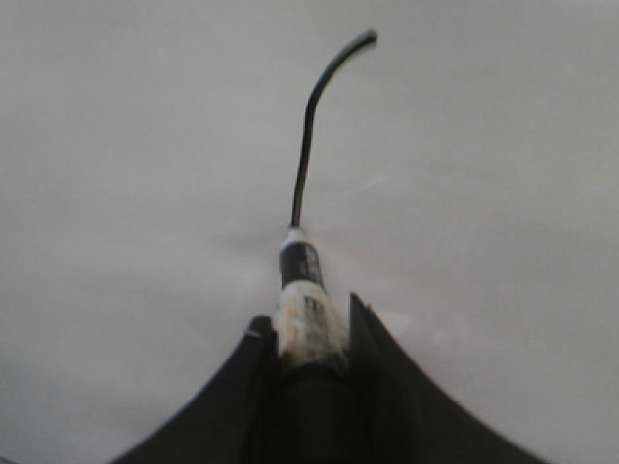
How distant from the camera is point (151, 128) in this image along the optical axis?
7.86 inches

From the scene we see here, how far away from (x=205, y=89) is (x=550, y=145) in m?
0.124

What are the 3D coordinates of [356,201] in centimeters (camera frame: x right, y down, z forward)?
(1.8, -1.2, 18.5)

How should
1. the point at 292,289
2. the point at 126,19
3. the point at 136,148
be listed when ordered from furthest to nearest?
the point at 136,148
the point at 126,19
the point at 292,289

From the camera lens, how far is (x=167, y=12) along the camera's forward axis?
0.177m

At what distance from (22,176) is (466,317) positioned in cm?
21.2

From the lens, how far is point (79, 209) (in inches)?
9.07

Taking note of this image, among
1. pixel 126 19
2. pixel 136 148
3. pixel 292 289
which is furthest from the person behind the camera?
pixel 136 148

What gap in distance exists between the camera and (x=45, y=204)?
0.774 ft

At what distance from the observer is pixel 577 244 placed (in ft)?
0.545

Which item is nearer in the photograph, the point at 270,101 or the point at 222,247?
the point at 270,101

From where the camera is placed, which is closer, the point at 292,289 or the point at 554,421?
the point at 292,289

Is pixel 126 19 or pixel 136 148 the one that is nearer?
pixel 126 19

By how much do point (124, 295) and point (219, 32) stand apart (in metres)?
0.142

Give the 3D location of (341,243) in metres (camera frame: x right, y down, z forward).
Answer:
(0.013, 0.005, 0.195)

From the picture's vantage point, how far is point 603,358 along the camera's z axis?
18.1 centimetres

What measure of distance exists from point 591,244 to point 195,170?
0.151 metres

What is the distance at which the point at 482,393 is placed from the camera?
0.205 m

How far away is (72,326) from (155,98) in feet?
0.489

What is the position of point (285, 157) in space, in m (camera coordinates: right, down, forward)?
(-0.010, -0.029, 0.187)

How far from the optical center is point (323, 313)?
0.115m

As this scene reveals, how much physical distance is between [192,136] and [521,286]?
0.140 m

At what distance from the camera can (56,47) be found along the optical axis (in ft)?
0.648
